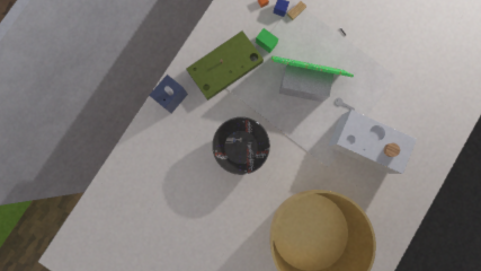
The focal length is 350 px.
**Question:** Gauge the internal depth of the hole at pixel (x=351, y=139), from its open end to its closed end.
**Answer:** 0.7 cm.

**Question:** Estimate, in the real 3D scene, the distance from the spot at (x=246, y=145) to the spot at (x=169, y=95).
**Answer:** 20.4 cm.

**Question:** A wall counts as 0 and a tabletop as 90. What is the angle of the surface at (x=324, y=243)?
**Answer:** 90°.

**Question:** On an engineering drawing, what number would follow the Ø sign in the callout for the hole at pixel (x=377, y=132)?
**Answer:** 3.3 cm.

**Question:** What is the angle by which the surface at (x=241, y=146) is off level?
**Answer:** 0°.

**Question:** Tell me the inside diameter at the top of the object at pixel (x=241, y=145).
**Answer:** 11.8 cm.

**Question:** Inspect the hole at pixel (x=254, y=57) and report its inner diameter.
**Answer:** 2.0 cm.

